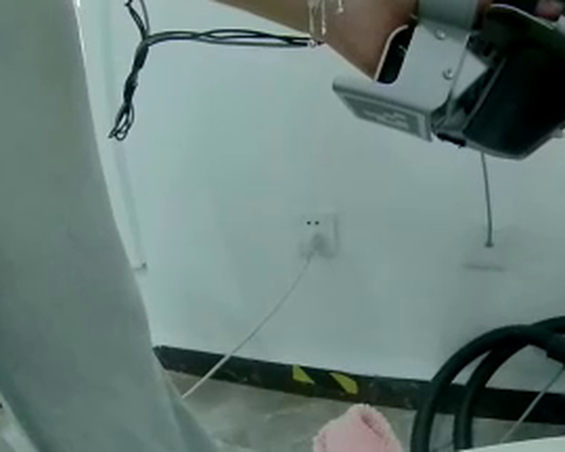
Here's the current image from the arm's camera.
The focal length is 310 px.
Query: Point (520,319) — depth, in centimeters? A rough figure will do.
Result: around 50 centimeters
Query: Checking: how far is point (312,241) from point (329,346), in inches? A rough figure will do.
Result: around 10 inches
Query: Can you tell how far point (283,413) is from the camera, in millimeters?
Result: around 687 millimeters
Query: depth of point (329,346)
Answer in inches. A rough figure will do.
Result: around 27 inches
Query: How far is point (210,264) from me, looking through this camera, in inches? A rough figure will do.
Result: around 32 inches
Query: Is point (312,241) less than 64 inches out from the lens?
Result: yes
